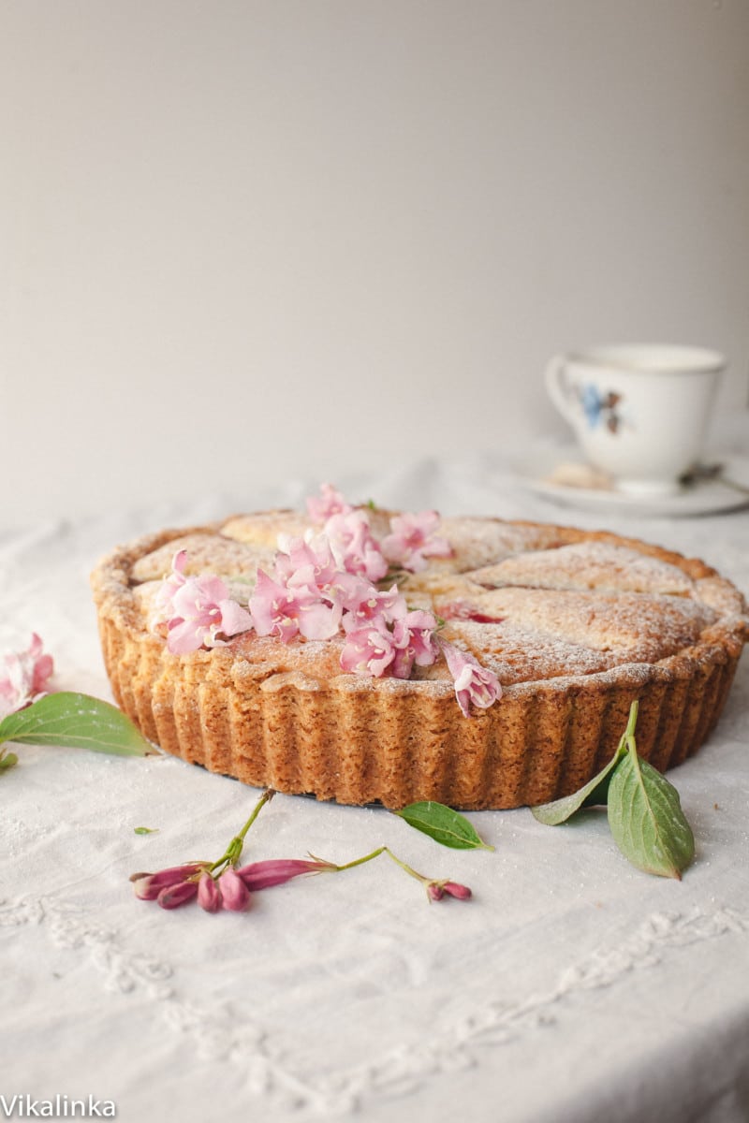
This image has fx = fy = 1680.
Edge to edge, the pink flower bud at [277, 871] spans 0.9 centimeters.
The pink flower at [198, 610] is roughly 3.2 centimeters across.
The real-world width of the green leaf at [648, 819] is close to 2.6 centimeters.
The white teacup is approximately 10.2 centimeters in width.
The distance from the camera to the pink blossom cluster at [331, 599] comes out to 63.0 centimeters.
